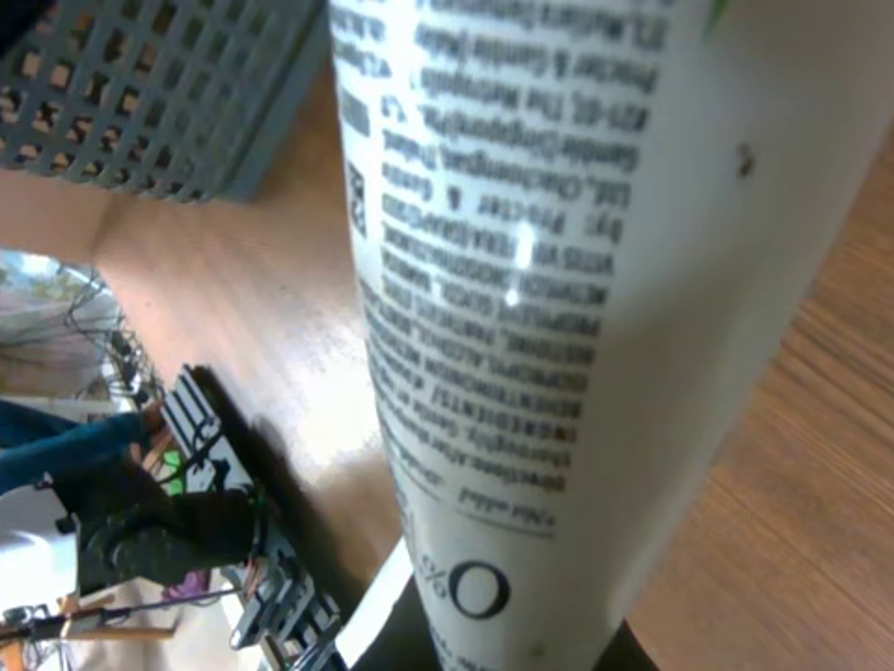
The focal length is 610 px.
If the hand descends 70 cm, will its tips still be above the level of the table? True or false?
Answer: False.
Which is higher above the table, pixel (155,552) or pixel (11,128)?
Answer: Pixel (11,128).
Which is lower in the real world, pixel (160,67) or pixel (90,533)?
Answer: Pixel (160,67).
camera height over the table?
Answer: ~34.7 cm.
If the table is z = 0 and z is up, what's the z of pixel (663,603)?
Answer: ~0.0 cm.
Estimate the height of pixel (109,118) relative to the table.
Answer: ~15.2 cm.
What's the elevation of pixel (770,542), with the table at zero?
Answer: ~0.0 cm.
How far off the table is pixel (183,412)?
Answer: ~2.1 cm.
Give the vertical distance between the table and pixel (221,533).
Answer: ~6.4 cm.
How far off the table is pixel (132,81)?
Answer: ~14.8 cm.
